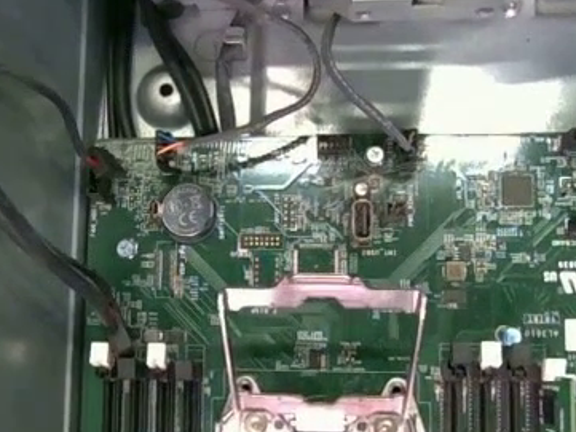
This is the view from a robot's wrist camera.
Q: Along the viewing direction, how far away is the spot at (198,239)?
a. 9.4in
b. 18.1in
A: a.
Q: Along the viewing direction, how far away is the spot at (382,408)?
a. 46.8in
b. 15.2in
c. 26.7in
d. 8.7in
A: d.
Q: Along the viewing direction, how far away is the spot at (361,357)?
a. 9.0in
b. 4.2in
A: a.
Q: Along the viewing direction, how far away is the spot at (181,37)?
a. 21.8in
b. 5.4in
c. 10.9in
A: c.
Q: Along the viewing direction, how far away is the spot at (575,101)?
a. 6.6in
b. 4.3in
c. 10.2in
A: c.
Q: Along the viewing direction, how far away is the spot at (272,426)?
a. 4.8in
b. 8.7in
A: b.
